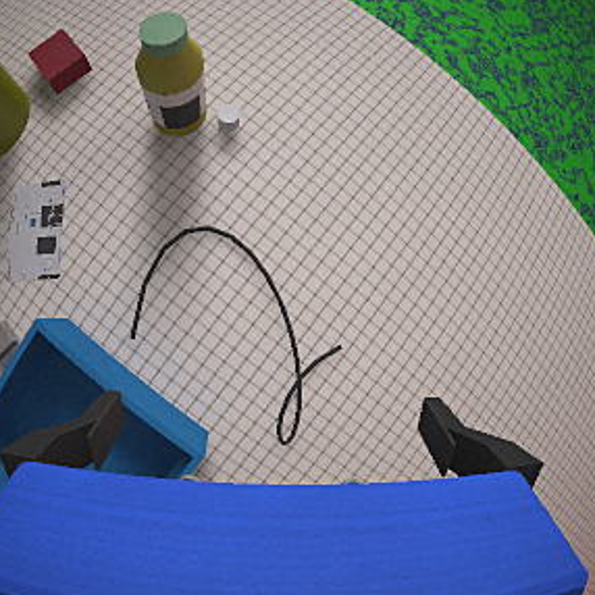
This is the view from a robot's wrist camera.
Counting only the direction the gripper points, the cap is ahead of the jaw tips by 8.7 in.
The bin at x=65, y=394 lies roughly 9.4 in from the fingertips.
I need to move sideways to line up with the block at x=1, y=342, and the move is 8.9 in to the left.
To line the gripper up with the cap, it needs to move 1.5 in to the left.
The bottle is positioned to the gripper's left.
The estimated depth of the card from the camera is 11.2 in.
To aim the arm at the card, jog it 7.9 in to the left and 1.9 in up.
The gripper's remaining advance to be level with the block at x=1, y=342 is 5.7 in.
